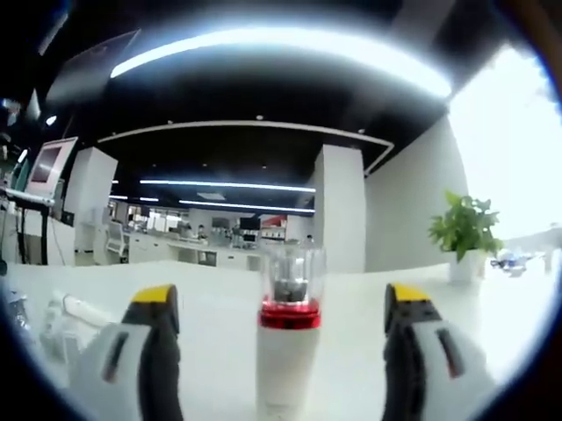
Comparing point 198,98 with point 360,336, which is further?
point 198,98

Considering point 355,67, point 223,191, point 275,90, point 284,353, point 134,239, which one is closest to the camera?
point 284,353

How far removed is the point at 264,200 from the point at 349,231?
8.930 ft

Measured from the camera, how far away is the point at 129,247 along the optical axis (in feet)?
6.847

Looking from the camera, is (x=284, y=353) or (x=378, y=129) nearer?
(x=284, y=353)

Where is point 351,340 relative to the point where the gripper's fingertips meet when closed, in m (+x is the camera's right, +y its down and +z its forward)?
(0.108, 0.168, 0.105)

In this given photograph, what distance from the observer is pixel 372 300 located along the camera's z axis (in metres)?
0.443

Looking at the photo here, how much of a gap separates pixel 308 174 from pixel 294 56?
2.790m

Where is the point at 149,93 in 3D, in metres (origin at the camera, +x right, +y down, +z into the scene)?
(-1.866, -1.643, 1.747)

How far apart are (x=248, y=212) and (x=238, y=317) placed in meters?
4.630

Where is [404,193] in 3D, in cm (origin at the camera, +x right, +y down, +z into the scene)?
(195.3, -23.2, 242.5)

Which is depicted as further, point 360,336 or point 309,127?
point 309,127

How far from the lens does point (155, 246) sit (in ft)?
7.150

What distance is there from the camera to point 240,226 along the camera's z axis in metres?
4.740

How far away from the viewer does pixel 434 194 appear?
5.787 ft

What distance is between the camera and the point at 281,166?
149.40 inches

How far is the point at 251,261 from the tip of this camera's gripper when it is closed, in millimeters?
2397

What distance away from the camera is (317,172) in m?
3.261

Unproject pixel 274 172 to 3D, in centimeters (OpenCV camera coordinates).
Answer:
(-13.1, -79.8, 406.3)

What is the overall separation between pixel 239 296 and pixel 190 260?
263.5cm

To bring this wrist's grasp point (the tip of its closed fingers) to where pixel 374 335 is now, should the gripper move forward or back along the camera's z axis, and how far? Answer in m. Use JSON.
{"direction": "forward", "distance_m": 0.109}

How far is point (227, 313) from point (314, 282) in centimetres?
33.6

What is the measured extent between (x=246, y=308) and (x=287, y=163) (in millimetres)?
3504

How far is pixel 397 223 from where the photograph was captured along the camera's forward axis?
2.542m

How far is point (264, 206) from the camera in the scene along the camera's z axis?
4.798 meters

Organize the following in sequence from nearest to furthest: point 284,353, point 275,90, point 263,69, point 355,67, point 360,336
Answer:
point 284,353, point 360,336, point 355,67, point 263,69, point 275,90

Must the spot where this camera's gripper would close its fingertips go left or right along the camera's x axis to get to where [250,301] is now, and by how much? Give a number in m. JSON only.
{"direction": "left", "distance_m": 0.092}
